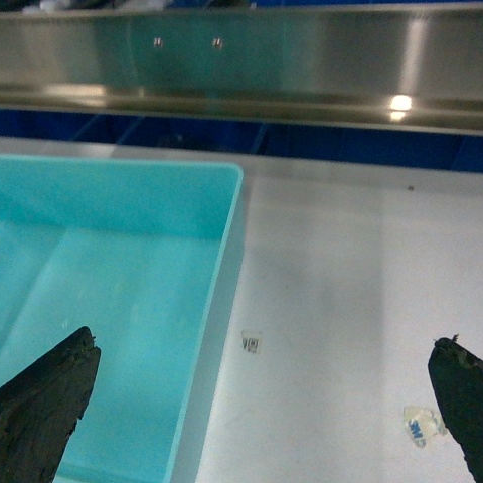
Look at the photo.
The gap from the gripper tips to the small sticker at x=251, y=343 is around 25.4 cm.
The picture puts the tape scrap at x=420, y=428 at a depth of 29.9 cm.
The alignment correction needed for the tape scrap at x=420, y=428 in the gripper's frame is 13.1 cm right and 19.3 cm down.
